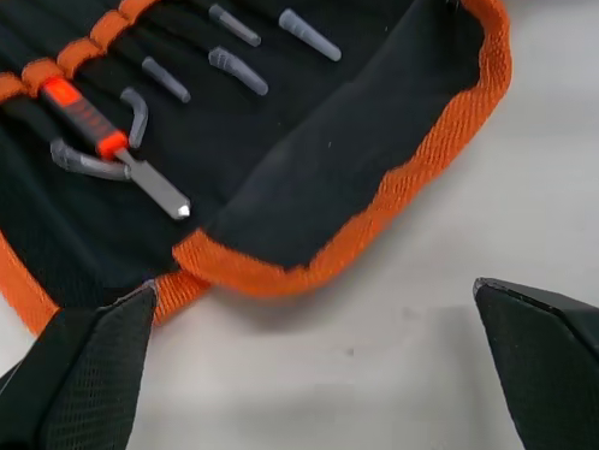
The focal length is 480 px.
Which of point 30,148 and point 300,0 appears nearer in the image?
point 30,148

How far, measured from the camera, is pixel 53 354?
6.5cm

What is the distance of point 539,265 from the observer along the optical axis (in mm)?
120

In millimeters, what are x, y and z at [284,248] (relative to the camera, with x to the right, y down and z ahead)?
(-4, 6, 115)

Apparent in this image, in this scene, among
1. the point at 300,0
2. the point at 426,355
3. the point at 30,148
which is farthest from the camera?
the point at 300,0

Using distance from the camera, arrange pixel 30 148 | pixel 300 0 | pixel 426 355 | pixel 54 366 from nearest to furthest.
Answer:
1. pixel 54 366
2. pixel 426 355
3. pixel 30 148
4. pixel 300 0

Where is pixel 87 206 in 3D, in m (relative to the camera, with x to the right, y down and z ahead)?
(-0.058, -0.005, 0.127)

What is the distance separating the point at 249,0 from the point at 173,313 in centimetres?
11.3

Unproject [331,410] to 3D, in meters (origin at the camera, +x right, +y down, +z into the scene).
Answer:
(0.007, 0.044, 0.110)

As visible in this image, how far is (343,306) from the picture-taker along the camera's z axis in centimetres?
12.1

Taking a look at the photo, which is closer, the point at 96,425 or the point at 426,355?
the point at 96,425

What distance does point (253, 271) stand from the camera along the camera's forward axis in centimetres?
11.2

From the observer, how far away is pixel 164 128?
0.14 m

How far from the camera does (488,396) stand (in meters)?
0.11

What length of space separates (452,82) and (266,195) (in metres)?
0.06

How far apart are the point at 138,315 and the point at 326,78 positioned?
0.09m

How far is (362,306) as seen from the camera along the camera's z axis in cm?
12.1

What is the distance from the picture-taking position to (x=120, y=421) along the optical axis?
0.08 metres

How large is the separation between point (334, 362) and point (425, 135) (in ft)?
0.20

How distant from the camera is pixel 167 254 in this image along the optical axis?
0.12 metres

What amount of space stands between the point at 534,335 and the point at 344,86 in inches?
3.32

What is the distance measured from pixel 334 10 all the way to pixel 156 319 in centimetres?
11.4

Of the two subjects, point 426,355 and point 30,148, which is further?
point 30,148
